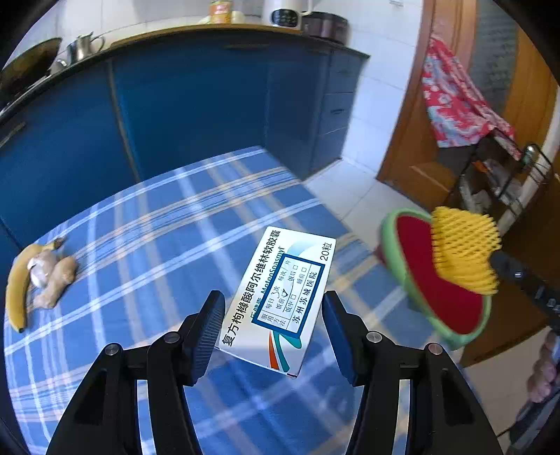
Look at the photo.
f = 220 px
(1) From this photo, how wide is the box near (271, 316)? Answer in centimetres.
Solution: 4.8 cm.
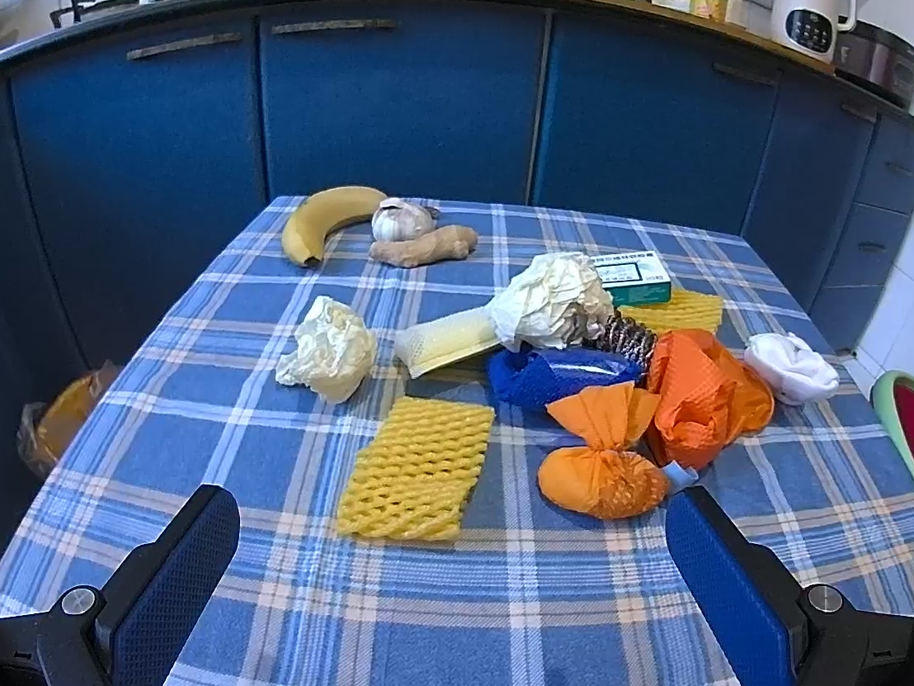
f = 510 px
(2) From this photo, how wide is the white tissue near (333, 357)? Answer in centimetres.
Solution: 4.5 cm.
